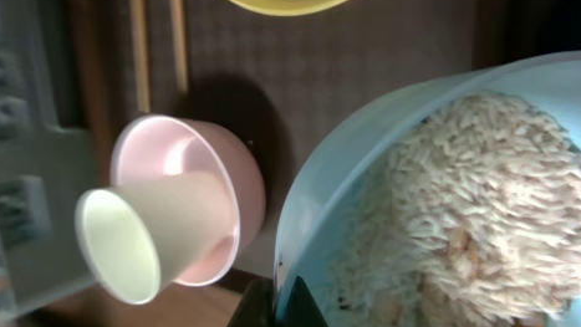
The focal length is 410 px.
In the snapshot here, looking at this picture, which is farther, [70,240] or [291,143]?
[70,240]

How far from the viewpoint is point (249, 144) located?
0.283 m

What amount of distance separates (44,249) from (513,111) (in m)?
0.392

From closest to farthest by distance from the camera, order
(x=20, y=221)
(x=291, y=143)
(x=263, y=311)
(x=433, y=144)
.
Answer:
(x=263, y=311), (x=433, y=144), (x=291, y=143), (x=20, y=221)

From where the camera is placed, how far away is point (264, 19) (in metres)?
0.253

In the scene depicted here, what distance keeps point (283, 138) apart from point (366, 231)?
0.143 meters

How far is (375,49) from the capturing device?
22.1 cm

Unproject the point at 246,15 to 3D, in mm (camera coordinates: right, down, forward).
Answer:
(-28, -96, 259)

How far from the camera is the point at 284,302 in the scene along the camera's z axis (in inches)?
3.06

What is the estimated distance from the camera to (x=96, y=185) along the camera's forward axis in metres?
0.399

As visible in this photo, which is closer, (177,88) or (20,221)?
(177,88)

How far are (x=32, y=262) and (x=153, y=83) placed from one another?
0.202m

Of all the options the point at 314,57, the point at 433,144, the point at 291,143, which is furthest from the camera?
the point at 291,143

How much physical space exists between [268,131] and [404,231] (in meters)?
0.154

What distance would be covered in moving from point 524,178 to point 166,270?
18.8 cm

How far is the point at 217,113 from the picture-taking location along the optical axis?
0.291 meters

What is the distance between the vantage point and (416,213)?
13.2cm

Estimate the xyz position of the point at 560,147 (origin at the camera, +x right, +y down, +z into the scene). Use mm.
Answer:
(81, -5, 125)

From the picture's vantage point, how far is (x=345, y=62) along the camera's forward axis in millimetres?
232

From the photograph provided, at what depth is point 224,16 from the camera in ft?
0.881

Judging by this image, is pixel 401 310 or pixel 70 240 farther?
pixel 70 240

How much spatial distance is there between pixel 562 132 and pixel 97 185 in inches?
15.46

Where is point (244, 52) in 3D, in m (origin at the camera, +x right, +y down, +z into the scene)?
(-0.031, -0.073, 0.266)
